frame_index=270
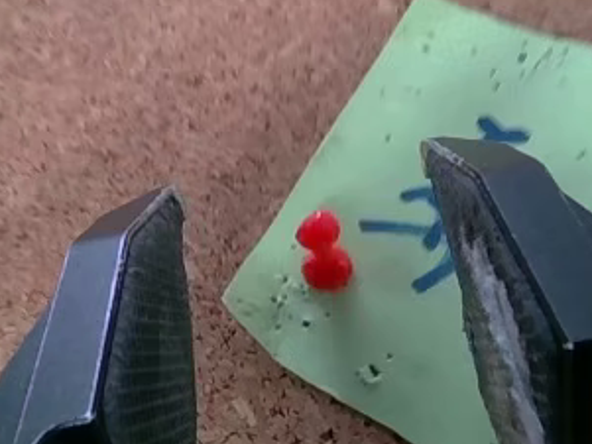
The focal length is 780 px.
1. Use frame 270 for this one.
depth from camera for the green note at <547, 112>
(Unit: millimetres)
roughly 135 millimetres
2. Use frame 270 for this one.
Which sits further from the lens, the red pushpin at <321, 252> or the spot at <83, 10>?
the spot at <83, 10>
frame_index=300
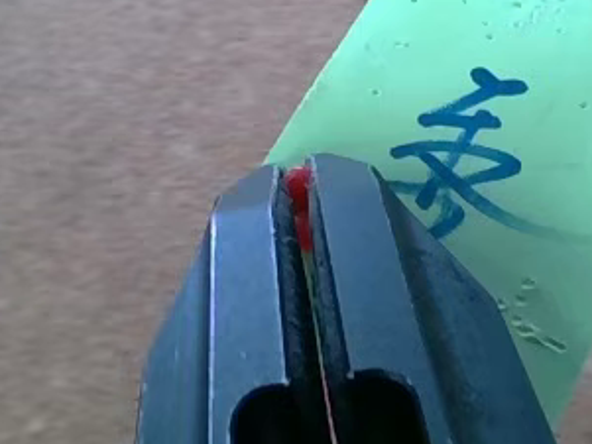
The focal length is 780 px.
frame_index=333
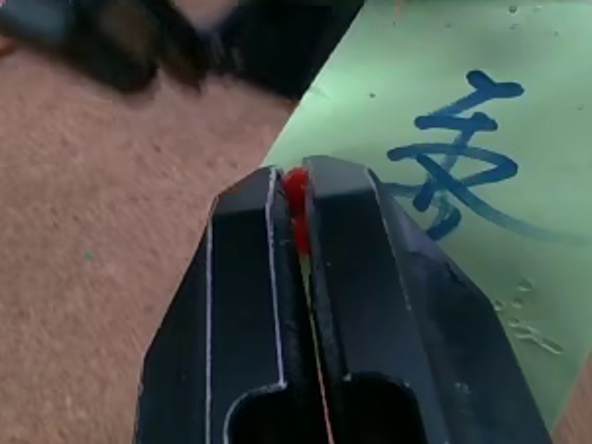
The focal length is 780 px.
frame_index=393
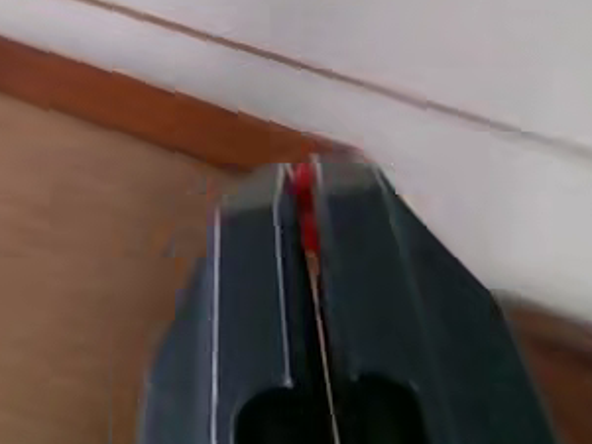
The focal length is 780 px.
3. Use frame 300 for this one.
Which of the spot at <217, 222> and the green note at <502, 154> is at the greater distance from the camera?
the green note at <502, 154>
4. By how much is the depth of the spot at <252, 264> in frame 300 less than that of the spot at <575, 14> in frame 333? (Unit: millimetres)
34 millimetres
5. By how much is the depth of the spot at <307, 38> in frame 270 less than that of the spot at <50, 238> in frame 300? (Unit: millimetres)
72 millimetres
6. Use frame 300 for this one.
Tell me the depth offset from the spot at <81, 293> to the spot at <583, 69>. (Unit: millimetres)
roughly -93 millimetres
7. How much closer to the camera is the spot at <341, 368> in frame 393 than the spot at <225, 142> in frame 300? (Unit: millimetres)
169 millimetres
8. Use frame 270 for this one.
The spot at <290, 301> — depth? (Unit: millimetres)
roughly 126 millimetres
